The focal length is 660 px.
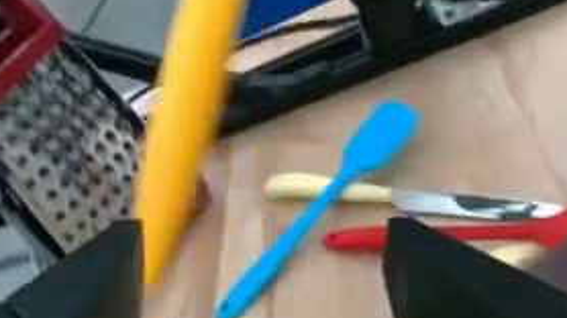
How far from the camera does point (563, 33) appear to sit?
1.712 ft

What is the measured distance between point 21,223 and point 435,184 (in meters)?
0.309

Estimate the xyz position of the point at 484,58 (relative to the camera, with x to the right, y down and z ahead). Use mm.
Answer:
(157, -81, 544)

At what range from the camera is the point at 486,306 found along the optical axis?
7.9cm

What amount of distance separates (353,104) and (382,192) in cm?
13.0

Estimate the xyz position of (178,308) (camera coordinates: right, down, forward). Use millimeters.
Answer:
(-79, 110, 484)

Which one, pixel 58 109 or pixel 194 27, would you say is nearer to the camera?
pixel 194 27

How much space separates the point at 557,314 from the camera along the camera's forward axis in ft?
0.246

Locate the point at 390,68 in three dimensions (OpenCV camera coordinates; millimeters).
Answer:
(91, -80, 589)

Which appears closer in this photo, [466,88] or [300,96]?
[466,88]

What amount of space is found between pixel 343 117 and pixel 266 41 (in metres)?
0.216

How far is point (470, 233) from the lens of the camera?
0.403 meters

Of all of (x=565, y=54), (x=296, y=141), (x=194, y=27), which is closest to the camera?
(x=194, y=27)

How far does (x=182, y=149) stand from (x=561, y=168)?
14.18 inches

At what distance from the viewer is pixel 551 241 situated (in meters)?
0.381

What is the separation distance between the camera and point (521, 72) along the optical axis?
51.0cm

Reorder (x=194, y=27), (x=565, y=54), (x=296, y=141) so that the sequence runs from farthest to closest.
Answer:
(x=296, y=141)
(x=565, y=54)
(x=194, y=27)

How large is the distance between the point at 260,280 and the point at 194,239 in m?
0.099

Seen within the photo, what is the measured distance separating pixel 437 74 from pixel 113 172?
27.5 centimetres

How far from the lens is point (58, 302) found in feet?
0.234

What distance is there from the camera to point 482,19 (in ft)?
1.851

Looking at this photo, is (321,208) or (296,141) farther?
(296,141)

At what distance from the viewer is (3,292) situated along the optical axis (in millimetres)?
2322
